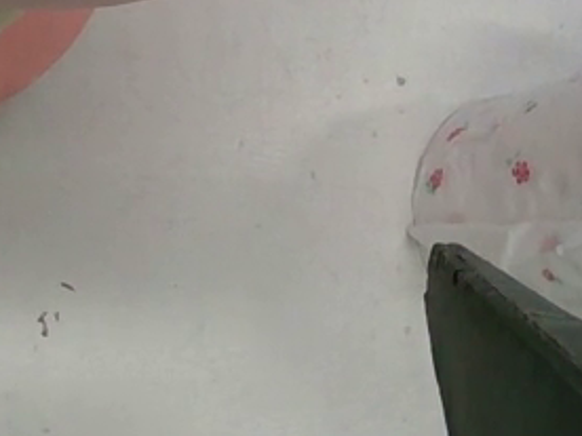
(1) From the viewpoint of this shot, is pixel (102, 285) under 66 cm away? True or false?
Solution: true
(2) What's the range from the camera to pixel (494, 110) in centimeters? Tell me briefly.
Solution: 40.7 cm, roughly.
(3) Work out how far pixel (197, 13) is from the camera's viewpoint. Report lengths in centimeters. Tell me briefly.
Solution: The camera is 37.5 cm from pixel (197, 13).
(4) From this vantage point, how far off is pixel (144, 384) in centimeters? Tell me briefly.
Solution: Roughly 35.1 cm.
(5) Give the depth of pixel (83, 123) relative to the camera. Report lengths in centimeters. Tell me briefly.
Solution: Somewhere near 34.5 cm.
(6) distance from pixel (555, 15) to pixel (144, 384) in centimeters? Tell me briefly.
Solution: Around 29.9 cm, point to point.
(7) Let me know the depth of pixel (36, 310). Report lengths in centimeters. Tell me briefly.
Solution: 33.0 cm, roughly.
